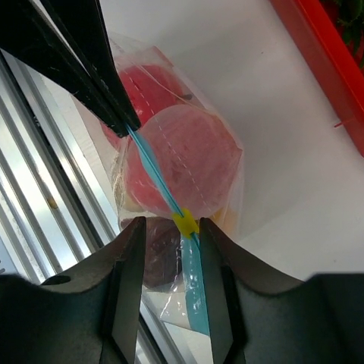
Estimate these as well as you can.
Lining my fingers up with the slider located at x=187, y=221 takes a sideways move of 0.8 centimetres right.
